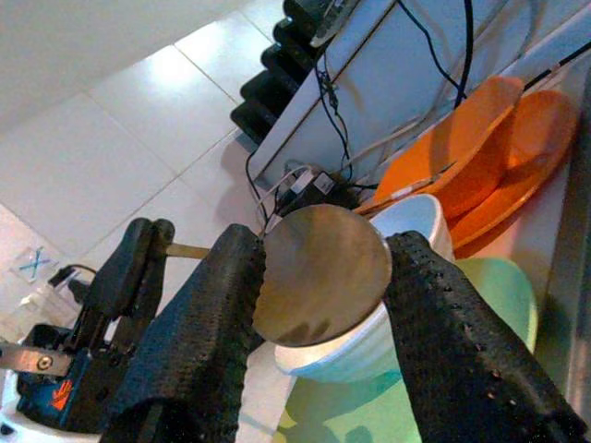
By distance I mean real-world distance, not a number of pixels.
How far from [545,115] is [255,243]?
1.146 ft

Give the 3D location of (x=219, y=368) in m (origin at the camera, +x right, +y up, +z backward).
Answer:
(-0.013, -0.025, -0.062)

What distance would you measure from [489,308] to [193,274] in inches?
2.34

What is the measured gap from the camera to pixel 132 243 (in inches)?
8.74

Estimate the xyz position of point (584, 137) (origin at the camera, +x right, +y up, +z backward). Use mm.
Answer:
(230, 63, -295)

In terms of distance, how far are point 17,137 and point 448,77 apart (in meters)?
0.794

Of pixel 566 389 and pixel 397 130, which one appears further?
pixel 397 130

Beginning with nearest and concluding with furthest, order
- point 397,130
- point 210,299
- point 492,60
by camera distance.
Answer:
point 210,299, point 492,60, point 397,130

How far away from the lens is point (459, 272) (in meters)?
0.081

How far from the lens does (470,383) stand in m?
0.062

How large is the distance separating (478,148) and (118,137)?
757 mm

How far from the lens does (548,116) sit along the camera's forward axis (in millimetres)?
332

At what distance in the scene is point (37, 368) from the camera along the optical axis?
0.172m

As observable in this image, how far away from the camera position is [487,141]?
0.292 metres

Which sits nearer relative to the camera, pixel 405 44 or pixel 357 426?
pixel 357 426

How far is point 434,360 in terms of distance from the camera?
0.231ft

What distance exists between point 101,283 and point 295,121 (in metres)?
0.555

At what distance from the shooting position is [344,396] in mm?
282

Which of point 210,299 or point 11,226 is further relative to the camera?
point 11,226

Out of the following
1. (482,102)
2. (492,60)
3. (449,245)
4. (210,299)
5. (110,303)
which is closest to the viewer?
(210,299)

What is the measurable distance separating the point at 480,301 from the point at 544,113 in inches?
13.66

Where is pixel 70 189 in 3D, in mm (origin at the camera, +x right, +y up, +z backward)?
(-451, 54, -741)

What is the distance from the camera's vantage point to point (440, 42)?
0.470 m
